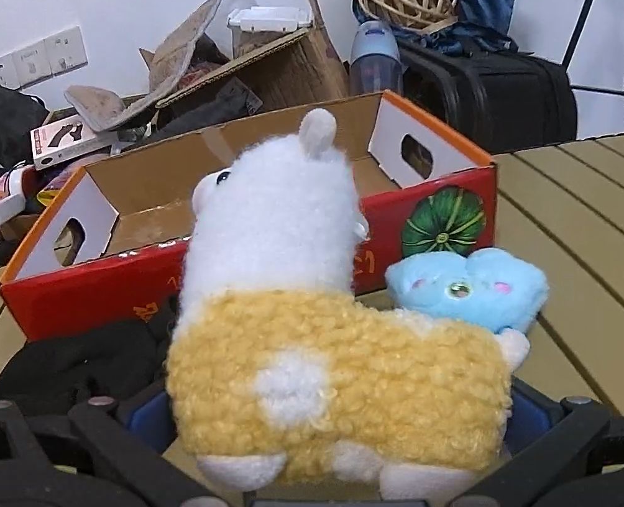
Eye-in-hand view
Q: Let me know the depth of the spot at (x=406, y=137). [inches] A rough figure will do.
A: 16 inches
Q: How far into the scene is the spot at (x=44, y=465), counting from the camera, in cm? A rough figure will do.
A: 6 centimetres
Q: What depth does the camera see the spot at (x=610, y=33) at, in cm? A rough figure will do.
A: 98 centimetres
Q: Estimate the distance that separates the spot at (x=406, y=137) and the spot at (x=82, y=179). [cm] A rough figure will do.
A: 32 centimetres
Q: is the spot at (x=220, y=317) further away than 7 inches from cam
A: no
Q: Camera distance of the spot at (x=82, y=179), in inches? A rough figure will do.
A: 17 inches
